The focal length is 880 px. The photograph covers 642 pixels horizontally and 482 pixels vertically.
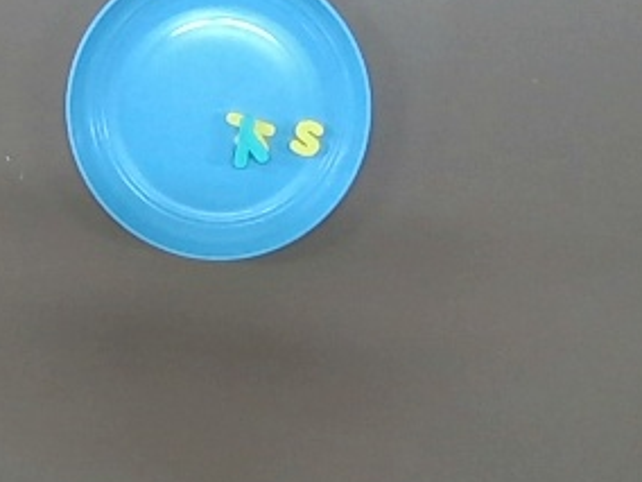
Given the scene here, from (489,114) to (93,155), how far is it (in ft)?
0.870

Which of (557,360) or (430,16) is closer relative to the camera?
(430,16)

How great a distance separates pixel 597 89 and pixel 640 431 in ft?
0.816

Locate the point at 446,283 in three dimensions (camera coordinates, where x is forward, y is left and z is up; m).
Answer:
(0.627, -0.085, -0.029)

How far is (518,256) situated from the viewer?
62.6 centimetres

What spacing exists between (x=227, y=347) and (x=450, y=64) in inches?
9.77

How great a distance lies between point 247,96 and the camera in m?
0.579

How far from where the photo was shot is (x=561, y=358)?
64.7cm

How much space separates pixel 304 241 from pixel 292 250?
1.0cm

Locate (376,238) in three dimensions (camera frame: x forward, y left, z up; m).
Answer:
(0.615, -0.036, 0.002)

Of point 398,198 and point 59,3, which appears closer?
point 59,3

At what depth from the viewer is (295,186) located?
0.590 metres

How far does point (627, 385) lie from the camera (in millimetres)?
656

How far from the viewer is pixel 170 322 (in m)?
0.619

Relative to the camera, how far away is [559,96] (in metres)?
0.600

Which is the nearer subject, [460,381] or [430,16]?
[430,16]

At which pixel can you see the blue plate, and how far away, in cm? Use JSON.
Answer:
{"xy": [159, 96], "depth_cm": 57.4}

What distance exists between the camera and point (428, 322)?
633 mm
